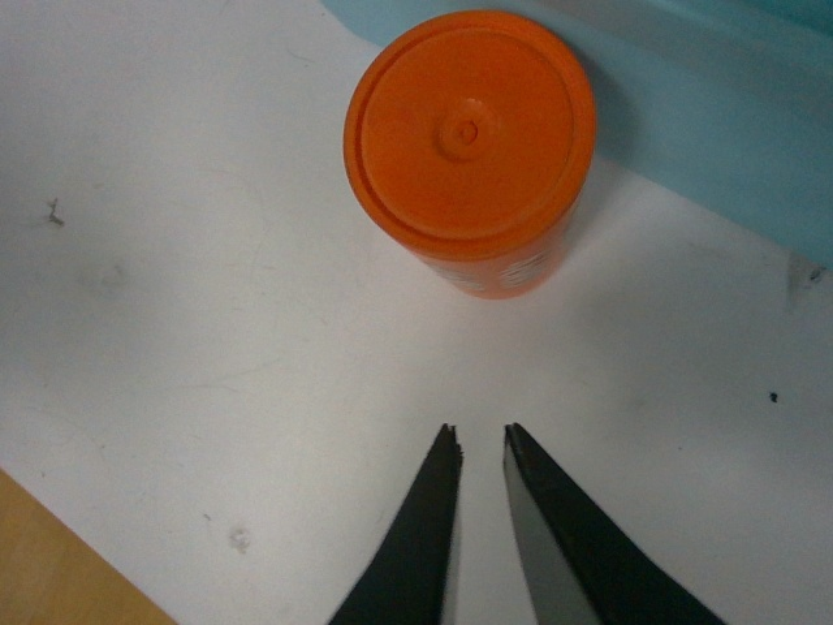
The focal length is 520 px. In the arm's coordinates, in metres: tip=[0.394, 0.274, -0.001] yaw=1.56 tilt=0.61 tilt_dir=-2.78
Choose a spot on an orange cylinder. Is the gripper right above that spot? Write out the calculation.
Orange cylinder: at (470, 129)
Going straight down, the gripper lands at: (495, 396)
Offset right in the picture ≈ 0.002 m
Offset up in the picture ≈ 0.059 m
Picture right, in the arm's axes = (cos(yaw), sin(yaw)) = (cos(1.56), sin(1.56)) = (0.011, 1.000)
Picture up, in the arm's axes = (-sin(yaw), cos(yaw)) = (-1.000, 0.011)
Move = offset right × picture right + offset up × picture up = 0.002 × (0.011, 1.000) + 0.059 × (-1.000, 0.011) = (-0.059, 0.003) m
Goal = tip + move = (0.394, 0.274) + (-0.059, 0.003) = (0.335, 0.277) m
Distance to move = √((-0.059)² + 0.003²) = 0.059 m
Lined up (within 0.02 m)? 0.059 ≥ 0.02, so no
